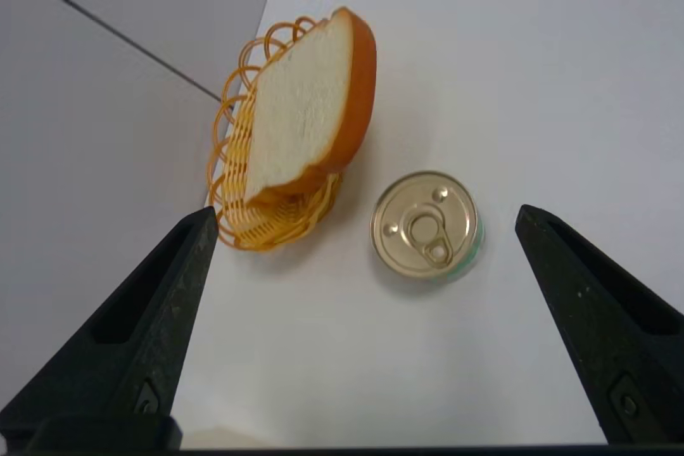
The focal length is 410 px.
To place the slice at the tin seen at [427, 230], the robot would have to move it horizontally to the right in the image.
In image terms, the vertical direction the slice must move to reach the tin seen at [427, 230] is down.
